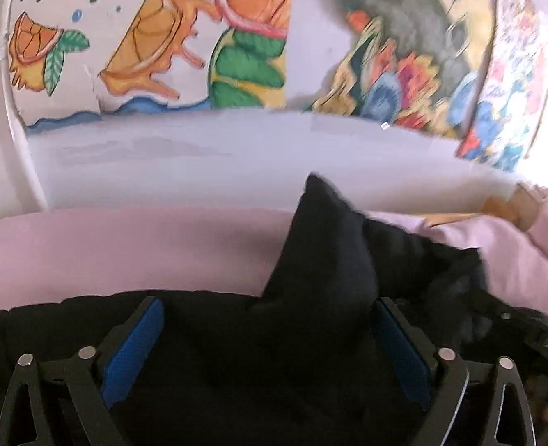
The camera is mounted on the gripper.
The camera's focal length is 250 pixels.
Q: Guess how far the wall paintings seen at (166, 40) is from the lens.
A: 0.14 m
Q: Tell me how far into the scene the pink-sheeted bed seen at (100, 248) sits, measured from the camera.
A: 0.14 m
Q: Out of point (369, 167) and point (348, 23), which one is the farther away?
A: point (369, 167)
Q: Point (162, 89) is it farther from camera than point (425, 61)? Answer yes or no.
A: no
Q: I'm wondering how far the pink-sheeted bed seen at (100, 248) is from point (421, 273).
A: 0.23 m
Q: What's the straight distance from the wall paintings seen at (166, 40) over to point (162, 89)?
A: 0.04 m
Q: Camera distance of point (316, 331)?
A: 0.10 m
